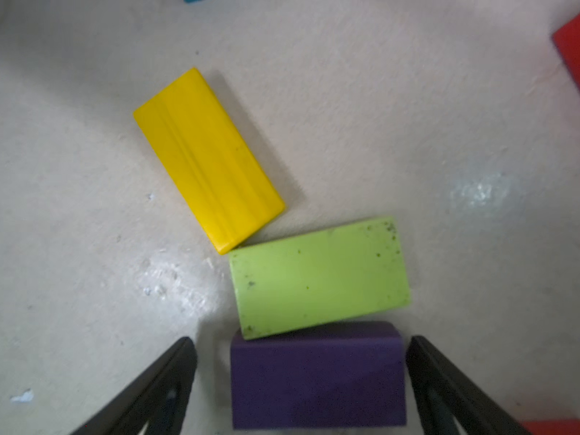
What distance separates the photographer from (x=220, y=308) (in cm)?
10.5

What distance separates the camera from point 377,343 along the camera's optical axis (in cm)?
8.6

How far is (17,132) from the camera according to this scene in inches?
4.34

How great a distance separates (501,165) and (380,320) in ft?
0.253

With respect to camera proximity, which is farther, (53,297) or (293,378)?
(53,297)

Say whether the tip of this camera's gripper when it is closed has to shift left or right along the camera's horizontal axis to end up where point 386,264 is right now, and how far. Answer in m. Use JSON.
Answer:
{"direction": "right", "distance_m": 0.029}

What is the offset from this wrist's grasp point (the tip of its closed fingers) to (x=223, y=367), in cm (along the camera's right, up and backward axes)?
(-3.3, -0.9, -1.0)

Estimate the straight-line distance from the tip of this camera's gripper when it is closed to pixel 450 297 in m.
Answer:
0.064

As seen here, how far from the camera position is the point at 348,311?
0.286ft

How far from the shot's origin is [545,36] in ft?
0.311

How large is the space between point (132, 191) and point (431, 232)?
12.6 cm

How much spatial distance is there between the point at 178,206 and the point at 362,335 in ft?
0.290

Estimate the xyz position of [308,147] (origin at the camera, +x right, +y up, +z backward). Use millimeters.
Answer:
(8, 27, -101)

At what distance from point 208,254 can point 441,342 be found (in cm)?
10.3

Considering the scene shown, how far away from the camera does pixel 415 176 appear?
98 millimetres

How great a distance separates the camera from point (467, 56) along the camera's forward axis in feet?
0.317

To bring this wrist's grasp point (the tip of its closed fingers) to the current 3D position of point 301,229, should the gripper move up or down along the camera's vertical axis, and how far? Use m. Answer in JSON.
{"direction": "up", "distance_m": 0.045}

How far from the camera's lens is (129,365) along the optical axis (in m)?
0.107

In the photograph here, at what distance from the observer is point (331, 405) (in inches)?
3.45

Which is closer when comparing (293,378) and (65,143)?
(293,378)

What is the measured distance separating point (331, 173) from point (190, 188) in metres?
0.054

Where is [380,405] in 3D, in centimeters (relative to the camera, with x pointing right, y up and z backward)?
(3.3, -6.3, -8.7)

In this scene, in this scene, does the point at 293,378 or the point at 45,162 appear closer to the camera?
the point at 293,378

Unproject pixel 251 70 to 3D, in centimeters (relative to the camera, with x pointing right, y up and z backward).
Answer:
(-1.6, 5.7, -10.2)

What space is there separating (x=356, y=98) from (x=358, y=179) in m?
0.031
